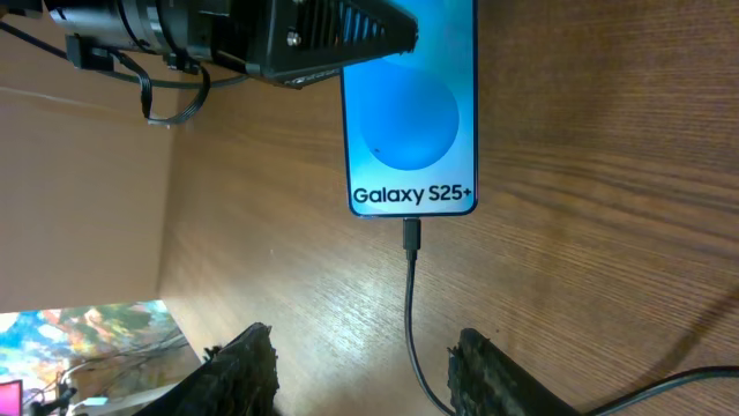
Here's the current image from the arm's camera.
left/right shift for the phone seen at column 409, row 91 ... Right: 2 centimeters.
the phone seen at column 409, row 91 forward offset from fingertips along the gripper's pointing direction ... 14 centimeters.
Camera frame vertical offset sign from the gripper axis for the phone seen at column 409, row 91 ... Up.
